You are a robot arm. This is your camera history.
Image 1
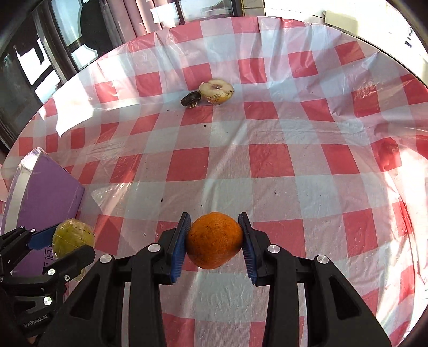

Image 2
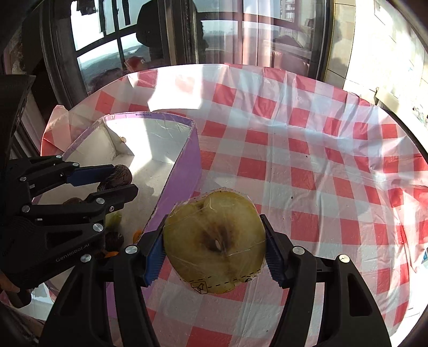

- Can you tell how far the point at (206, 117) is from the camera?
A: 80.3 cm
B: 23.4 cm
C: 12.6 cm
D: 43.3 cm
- D
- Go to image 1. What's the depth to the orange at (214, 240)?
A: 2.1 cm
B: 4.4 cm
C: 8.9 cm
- C
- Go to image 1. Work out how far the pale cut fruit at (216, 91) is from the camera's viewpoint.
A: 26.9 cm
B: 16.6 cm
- A
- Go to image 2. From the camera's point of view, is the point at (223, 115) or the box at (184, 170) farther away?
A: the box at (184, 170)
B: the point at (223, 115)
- B
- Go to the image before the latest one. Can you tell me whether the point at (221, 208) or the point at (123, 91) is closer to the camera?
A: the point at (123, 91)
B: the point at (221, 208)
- B
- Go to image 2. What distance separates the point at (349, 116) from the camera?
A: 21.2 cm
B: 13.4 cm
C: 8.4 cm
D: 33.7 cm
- D
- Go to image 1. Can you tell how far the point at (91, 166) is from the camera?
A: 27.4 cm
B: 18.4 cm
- A
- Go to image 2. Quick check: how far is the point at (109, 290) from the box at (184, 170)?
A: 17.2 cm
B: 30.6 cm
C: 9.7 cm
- A
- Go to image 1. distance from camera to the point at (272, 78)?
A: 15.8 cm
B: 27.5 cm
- B
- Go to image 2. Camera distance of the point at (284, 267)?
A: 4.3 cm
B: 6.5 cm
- B
